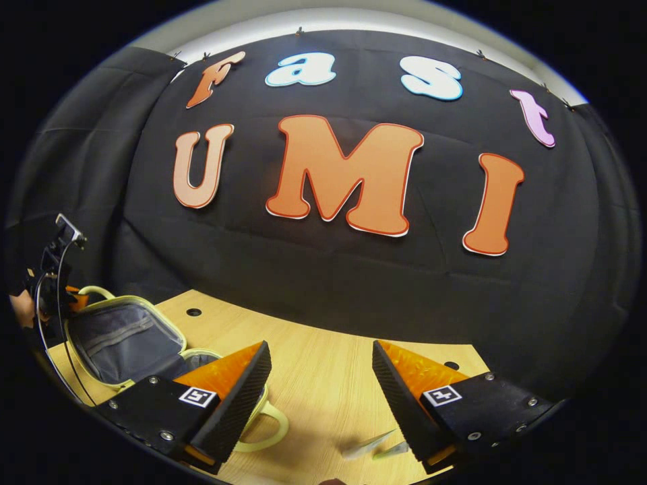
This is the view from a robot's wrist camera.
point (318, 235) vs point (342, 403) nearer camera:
point (342, 403)
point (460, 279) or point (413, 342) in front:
point (460, 279)
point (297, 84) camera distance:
466 mm
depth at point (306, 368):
451 mm
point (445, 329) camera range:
539 mm
